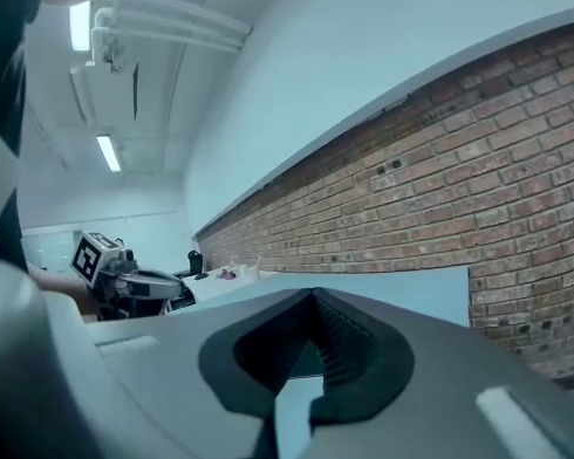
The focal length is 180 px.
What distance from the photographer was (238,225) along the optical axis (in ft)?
5.944

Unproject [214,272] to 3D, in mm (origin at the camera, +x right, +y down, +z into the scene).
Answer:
(-874, 526, 2135)

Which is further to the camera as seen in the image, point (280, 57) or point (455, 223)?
point (280, 57)

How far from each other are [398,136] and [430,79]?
234 millimetres

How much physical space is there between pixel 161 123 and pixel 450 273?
3496 mm

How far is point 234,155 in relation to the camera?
132.9 centimetres

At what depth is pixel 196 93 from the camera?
70.97 inches

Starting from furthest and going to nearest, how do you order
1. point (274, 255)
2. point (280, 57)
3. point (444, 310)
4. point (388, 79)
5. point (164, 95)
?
point (164, 95)
point (274, 255)
point (280, 57)
point (388, 79)
point (444, 310)

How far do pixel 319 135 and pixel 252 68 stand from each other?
2.950 ft

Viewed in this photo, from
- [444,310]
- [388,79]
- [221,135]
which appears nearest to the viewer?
[444,310]

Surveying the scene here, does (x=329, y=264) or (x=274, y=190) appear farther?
(x=274, y=190)

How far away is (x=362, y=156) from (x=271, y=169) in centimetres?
51.3

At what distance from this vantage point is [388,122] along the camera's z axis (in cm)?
53.3

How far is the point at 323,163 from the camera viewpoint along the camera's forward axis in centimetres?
82.7

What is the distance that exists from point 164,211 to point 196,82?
274.7 centimetres

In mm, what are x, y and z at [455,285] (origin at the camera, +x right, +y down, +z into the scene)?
(466, 179, 372)

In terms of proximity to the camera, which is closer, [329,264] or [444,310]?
[444,310]

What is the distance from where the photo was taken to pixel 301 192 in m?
0.996

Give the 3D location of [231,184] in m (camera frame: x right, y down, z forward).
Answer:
(-0.478, -0.372, 1.466)

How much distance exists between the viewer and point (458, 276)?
1.298 feet

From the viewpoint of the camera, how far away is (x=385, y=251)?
66.4 cm

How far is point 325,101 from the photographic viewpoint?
1.948ft

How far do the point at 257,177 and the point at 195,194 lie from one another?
211.9 cm
